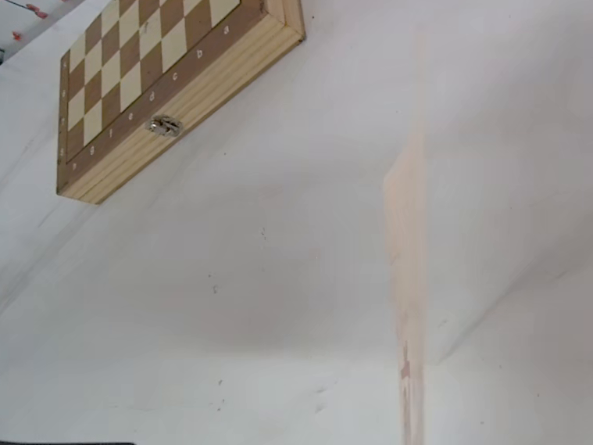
Input: Find the depth of the spot at column 42, row 109. Report lengths in centimetres. Roughly is fine. Return JSON.
Output: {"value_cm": 60}
Input: Find the depth of the spot at column 275, row 375. Report lengths in centimetres. Roughly is fine. Return JSON.
Output: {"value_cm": 28}
Input: Find the depth of the spot at column 164, row 420. Report lengths in centimetres. Roughly is fine. Return JSON.
Output: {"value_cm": 35}
Input: Find the depth of the spot at column 437, row 18. Report lengths in centimetres. Roughly is fine. Return JSON.
Output: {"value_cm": 25}
Input: Find the depth of the spot at column 158, row 407. Report lengths in centimetres. Roughly is fine. Return JSON.
Output: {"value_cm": 35}
Input: Find the depth of the spot at column 130, row 296. Report lengths in centimetres. Roughly is fine. Return JSON.
Output: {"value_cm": 40}
Input: From this vantage point, how far off is the spot at column 480, row 206? Report lengths in centimetres. Roughly is fine. Return JSON.
Output: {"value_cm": 21}
